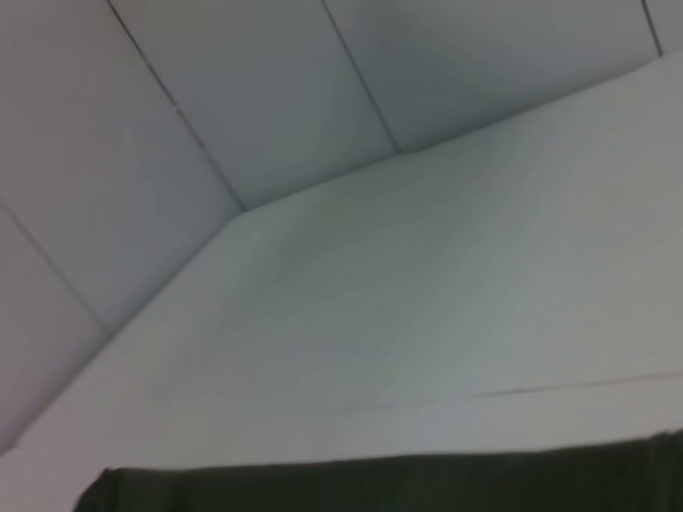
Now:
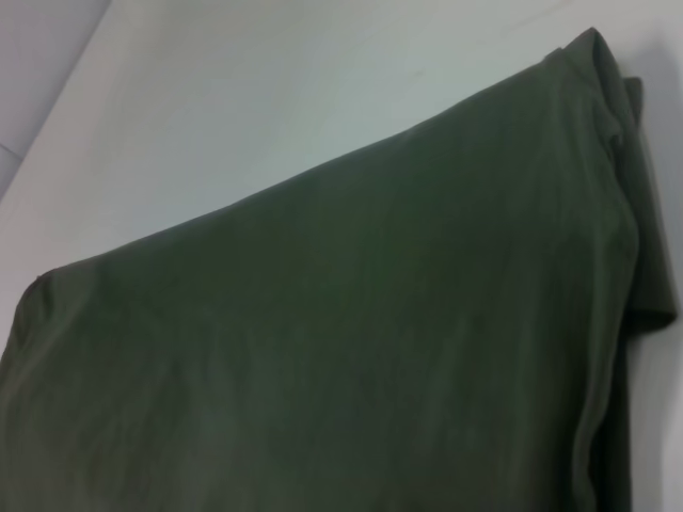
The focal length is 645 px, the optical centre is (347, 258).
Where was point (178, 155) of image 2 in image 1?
[263, 390]
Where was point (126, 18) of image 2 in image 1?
[243, 239]
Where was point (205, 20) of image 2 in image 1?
[316, 267]
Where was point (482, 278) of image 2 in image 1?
out of view
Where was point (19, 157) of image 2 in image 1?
[108, 335]
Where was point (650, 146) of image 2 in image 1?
out of view
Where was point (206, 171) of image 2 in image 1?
[287, 417]
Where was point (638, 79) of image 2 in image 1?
out of view
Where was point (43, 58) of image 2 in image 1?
[160, 253]
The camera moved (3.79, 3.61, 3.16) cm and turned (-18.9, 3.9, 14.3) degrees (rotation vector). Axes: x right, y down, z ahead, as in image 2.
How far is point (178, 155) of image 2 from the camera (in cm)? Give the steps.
Same point in image 1: (263, 390)
Lens distortion: small
Without the rotation = (263, 390) rotated by (18.9, -3.9, -14.3) degrees = (228, 199)
Disparity in x = 228 - 178 = 50 px
Pixels from centre = 228 - 347 = -119 px
Depth = (focal length * move right - pixels from centre * move ahead) / disparity = (645 * 3.79 - (-119) * 3.16) / 50 = (2444.55 - (-376.04)) / 50 = 2820.59 / 50 = 56.4 cm
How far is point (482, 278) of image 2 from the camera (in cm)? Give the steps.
Same point in image 1: out of view, so can't triangulate
Depth: about 26.9 cm
